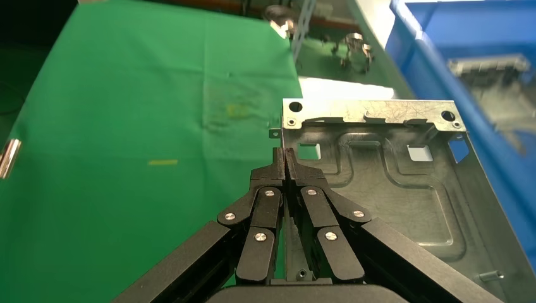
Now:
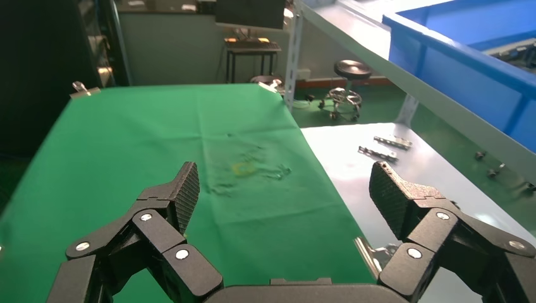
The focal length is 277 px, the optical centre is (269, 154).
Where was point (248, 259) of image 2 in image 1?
[226, 192]
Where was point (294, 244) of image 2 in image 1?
hidden
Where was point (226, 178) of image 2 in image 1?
[220, 118]
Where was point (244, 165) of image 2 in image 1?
[238, 107]
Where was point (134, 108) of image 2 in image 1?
[142, 28]
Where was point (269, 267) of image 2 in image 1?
[241, 201]
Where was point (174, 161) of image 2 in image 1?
[174, 92]
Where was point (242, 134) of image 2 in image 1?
[243, 76]
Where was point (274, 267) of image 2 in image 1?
[246, 202]
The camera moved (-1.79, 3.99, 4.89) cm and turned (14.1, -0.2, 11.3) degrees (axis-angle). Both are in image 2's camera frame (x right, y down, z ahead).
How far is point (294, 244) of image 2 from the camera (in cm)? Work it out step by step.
In image 1: hidden, so can't triangulate
Depth by eye ~ 42.1 cm
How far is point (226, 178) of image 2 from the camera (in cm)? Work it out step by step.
In image 1: (220, 118)
Lens distortion: small
Corrected for the turn = (220, 118) rotated by (-14.1, 0.2, -11.3) degrees = (221, 196)
Parallax in y = 196 - 178 = 18 px
Pixels from centre = 196 - 154 = 42 px
Depth = (focal length * move down - pixels from centre * move ahead) / parallax = (277 * 3.99 - 42 * 4.89) / 18 = (1105.23 - 205.38) / 18 = 899.85 / 18 = 50.0 cm
